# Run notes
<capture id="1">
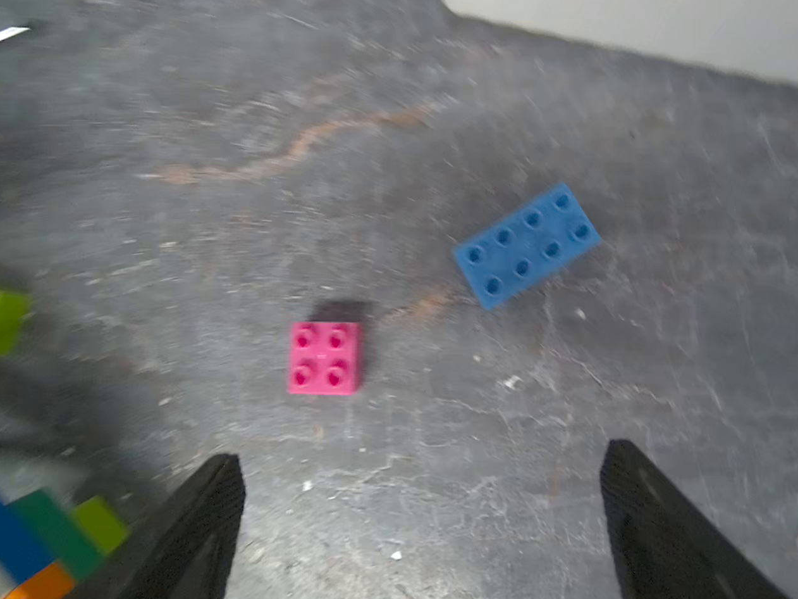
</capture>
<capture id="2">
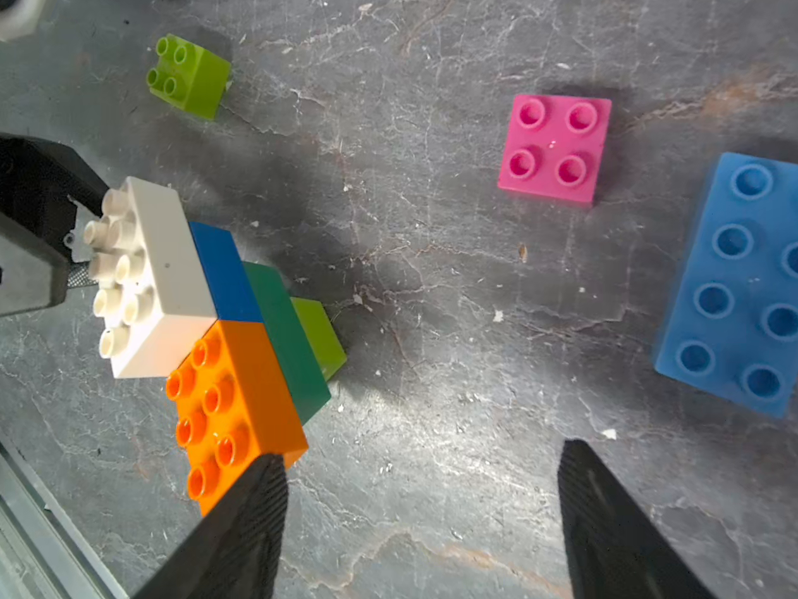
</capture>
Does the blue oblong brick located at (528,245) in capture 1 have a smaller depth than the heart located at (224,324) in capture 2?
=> no
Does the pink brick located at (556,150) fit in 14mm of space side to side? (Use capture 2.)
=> no
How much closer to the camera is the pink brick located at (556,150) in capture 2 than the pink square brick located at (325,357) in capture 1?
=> 61mm
